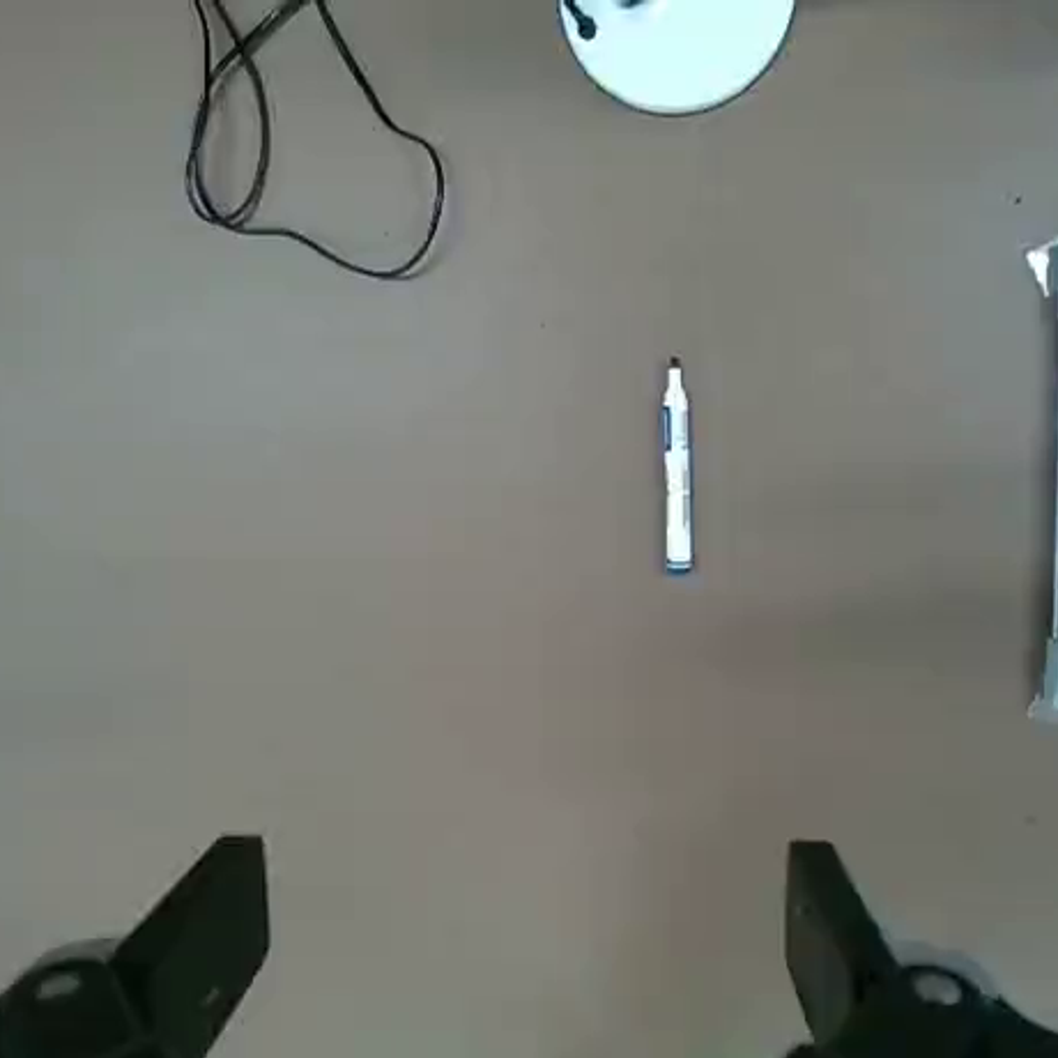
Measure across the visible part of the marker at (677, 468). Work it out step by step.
True span ≈ 13.7 cm
Opposite edges: (675, 357), (679, 573)
Span in the image = √((679 − 675)² + (573 − 357)²) = 216 px
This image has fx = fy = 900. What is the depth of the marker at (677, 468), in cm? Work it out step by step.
Depth = focal length × true span ÷ span in the image = 900 × 13.7 ÷ 216 = 57.1 cm
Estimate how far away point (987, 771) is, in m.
0.596
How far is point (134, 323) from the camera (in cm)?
57.7
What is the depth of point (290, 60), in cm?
54.5
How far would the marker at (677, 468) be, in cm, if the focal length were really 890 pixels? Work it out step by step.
Depth = focal length × true span ÷ span in the image = 890 × 13.7 ÷ 216 = 56.4 cm
